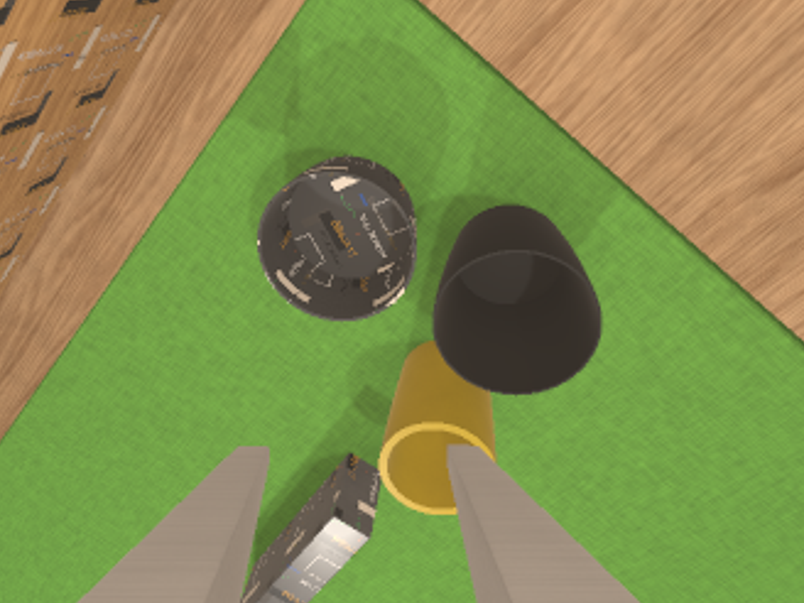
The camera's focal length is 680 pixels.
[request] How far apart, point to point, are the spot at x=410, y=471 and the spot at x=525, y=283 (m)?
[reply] 0.136
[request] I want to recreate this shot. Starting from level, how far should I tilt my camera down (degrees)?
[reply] 62
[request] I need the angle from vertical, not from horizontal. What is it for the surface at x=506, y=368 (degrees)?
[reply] 3
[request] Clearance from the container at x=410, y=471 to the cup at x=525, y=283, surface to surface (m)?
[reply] 0.024
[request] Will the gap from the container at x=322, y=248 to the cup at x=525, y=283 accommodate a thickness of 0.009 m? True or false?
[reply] True
